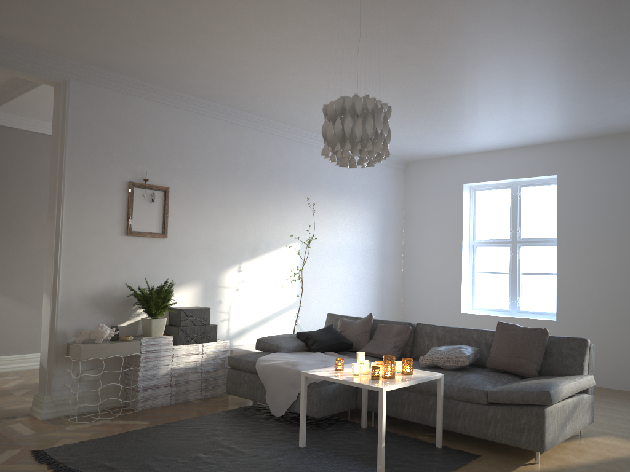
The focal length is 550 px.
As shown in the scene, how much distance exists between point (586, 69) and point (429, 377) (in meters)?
2.64

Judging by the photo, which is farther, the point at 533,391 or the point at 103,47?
the point at 103,47

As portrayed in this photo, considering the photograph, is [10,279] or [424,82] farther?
[10,279]

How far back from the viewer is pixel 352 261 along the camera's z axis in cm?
697

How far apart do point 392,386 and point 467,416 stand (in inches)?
30.5

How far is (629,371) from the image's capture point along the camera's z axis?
229 inches

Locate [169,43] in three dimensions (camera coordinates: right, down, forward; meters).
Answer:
(-1.04, -1.44, 3.91)

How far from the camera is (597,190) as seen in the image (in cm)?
613

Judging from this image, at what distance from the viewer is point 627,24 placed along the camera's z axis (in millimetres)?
3418

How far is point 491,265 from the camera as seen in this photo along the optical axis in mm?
7188

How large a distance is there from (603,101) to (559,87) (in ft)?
2.10

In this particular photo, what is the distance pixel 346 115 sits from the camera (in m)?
2.68

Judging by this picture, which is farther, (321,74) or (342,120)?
(321,74)

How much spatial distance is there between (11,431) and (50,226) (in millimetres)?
1532

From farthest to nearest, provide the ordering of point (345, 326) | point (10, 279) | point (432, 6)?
point (10, 279), point (345, 326), point (432, 6)

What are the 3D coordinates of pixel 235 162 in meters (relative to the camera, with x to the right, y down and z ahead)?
(-0.81, -0.84, 5.59)

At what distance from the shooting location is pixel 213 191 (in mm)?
5375

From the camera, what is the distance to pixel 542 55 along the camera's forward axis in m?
3.94

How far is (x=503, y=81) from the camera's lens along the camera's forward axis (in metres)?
4.48

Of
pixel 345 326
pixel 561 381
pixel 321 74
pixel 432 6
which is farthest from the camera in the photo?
pixel 345 326

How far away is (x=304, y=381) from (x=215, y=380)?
5.40 feet

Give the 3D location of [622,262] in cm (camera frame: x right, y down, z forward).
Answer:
(334, 20, 592)

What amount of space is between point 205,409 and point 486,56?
3562 mm
